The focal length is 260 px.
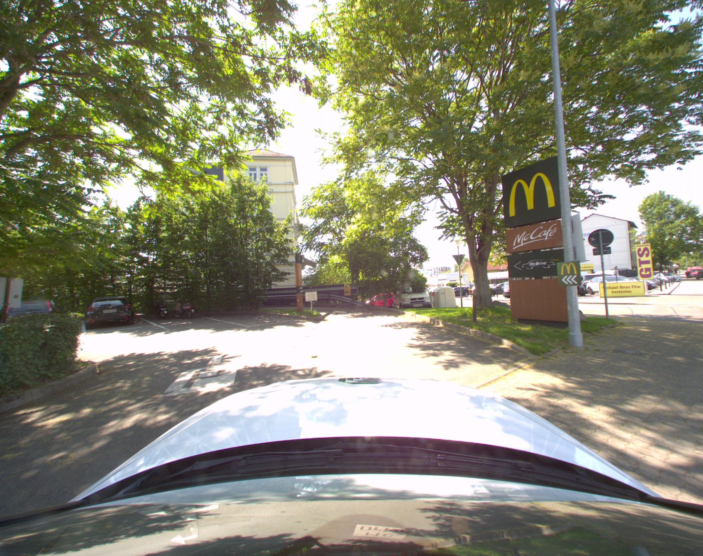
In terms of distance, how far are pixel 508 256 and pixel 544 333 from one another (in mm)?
2547

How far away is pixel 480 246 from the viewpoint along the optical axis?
33.0 ft

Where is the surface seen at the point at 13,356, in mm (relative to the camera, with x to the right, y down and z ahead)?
(-4997, 1155, 3832)

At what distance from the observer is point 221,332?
10.4 metres

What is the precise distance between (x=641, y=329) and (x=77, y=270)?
1400 cm

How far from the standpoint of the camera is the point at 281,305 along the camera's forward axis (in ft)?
69.2

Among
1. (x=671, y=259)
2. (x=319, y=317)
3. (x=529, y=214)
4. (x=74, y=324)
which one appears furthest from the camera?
(x=671, y=259)

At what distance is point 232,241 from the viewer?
15765 millimetres

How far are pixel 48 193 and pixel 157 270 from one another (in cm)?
1465

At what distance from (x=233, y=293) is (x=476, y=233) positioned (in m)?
14.3

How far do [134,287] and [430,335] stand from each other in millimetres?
19300

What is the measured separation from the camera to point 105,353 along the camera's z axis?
25.0 feet

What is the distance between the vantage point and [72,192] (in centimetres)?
359

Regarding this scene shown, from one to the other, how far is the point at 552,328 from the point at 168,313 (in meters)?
17.8

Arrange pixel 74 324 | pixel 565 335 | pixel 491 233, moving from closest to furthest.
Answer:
pixel 74 324 → pixel 565 335 → pixel 491 233

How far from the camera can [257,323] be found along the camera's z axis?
12512 mm

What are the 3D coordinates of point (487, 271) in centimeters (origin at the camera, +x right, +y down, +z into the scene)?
(484, -17, 971)

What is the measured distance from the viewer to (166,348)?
7.85 metres

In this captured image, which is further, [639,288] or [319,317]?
[639,288]

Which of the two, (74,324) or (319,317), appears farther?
(319,317)

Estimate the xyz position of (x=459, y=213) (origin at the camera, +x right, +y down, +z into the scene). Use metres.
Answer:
(3.84, -2.29, 9.76)

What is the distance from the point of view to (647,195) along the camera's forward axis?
54.0 m

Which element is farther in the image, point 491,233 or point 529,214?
point 491,233
